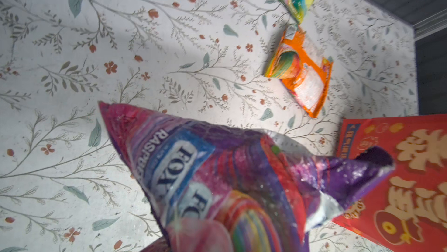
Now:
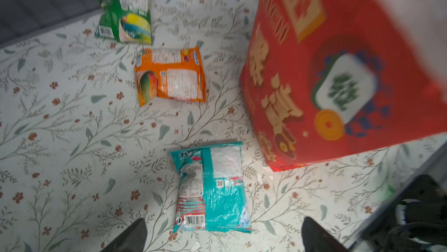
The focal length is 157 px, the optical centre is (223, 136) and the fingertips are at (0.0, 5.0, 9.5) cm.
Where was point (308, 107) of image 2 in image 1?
out of view
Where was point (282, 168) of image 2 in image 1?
[344, 225]
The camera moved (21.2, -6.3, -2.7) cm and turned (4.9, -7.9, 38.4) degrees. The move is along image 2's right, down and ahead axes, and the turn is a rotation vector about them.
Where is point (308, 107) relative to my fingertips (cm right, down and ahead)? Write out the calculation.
Match in image 1: out of view, so can't triangulate
Estimated depth ≈ 14.8 cm
Right of the camera ≈ 8.1 cm
Down from the camera ≈ -2.6 cm
From the fingertips = (right, down, depth) − fingertips = (8.1, -2.6, 14.8) − (0.0, 5.0, 9.5) = (8.1, -7.6, 5.3) cm
Would closing now pinch that exact spot? no
